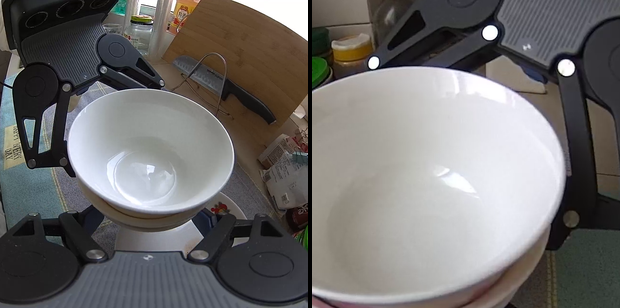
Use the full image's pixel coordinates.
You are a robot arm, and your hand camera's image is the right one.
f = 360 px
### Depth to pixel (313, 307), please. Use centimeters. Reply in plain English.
Looking through the camera, pixel (313, 307) is about 7.4 cm away.

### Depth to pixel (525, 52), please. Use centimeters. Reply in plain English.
Looking through the camera, pixel (525, 52) is about 14.6 cm away.

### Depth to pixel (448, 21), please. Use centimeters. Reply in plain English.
Looking through the camera, pixel (448, 21) is about 16.0 cm away.

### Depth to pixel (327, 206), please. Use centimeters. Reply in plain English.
Looking through the camera, pixel (327, 206) is about 13.1 cm away.

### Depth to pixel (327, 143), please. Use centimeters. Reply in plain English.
Looking through the camera, pixel (327, 143) is about 13.6 cm away.

